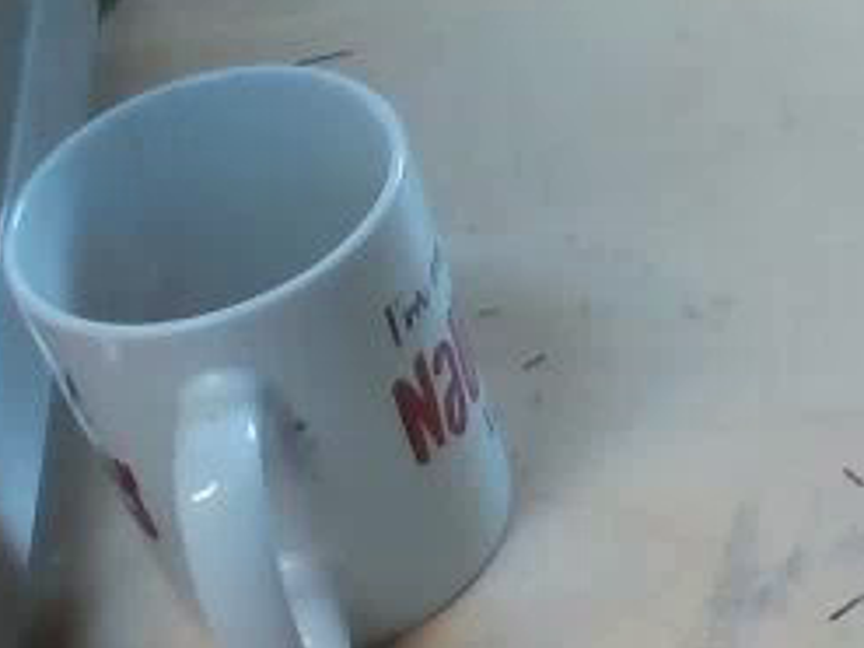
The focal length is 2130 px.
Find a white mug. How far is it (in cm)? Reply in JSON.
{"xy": [274, 369], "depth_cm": 39.6}
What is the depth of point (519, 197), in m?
0.552
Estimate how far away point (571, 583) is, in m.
0.456
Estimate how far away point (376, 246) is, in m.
0.399
